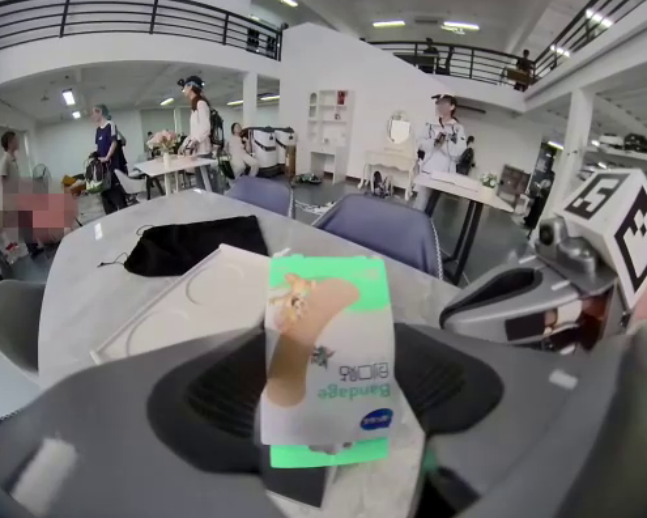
distance from camera to the small green-and-white bandage package @ (328, 359): 9 centimeters
the surface at (299, 199) camera distance: 270 centimeters
camera range to the surface at (392, 347): 9 centimeters
